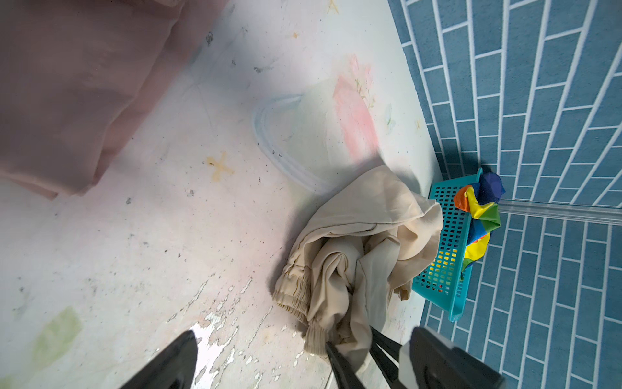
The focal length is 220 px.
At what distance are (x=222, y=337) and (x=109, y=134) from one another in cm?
17.4

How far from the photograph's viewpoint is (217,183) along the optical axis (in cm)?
17.9

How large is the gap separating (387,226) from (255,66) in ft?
0.710

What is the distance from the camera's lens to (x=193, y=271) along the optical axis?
17.4 centimetres

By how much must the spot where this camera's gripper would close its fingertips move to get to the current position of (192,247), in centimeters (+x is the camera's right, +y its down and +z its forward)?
(-8.6, -2.4, 7.7)

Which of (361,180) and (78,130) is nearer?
(78,130)

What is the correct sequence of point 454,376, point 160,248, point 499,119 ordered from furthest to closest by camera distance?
point 499,119
point 160,248
point 454,376

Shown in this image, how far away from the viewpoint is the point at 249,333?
0.225 meters

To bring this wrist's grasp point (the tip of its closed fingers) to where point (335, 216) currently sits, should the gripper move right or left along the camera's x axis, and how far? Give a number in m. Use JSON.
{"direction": "right", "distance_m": 0.038}

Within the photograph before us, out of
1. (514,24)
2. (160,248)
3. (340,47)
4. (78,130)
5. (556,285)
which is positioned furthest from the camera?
(556,285)

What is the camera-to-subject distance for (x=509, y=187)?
67.9cm

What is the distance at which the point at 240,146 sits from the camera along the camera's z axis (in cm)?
18.9

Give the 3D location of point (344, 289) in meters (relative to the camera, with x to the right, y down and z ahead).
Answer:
(0.043, 0.078, 0.231)

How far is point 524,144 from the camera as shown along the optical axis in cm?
51.3

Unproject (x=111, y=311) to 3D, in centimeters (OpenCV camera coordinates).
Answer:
(-12.3, 6.0, 13.9)

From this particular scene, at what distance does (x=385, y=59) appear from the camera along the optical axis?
1.151ft

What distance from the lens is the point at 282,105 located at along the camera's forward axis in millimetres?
216

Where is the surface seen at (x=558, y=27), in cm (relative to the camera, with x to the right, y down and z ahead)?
(35.5, -23.9, 30.5)

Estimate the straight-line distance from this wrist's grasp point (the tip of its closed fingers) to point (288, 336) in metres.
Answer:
0.201

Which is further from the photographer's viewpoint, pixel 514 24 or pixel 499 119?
pixel 499 119

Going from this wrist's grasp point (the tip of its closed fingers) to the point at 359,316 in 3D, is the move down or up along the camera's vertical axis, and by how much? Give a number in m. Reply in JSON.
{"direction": "down", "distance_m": 0.051}

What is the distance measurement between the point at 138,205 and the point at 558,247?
1.037 m

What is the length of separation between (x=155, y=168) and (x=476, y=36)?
484 millimetres

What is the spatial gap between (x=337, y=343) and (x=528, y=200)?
85.7 centimetres

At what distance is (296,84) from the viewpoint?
225 mm

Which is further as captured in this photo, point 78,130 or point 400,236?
point 400,236

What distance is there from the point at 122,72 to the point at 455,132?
2.167 feet
